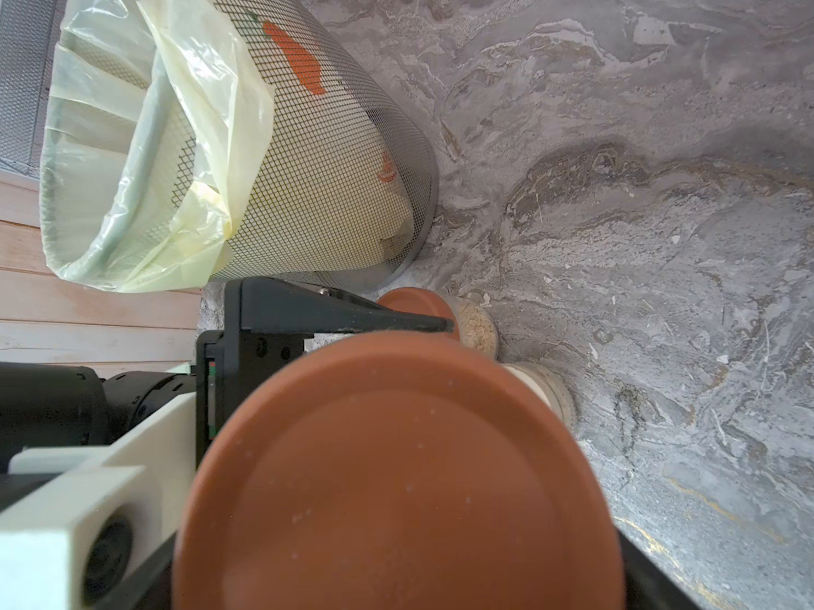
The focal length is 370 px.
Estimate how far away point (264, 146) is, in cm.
19.4
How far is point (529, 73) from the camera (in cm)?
36.0
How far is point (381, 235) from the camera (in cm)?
38.0
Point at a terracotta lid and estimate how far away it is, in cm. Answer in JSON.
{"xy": [396, 508], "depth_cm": 6.6}
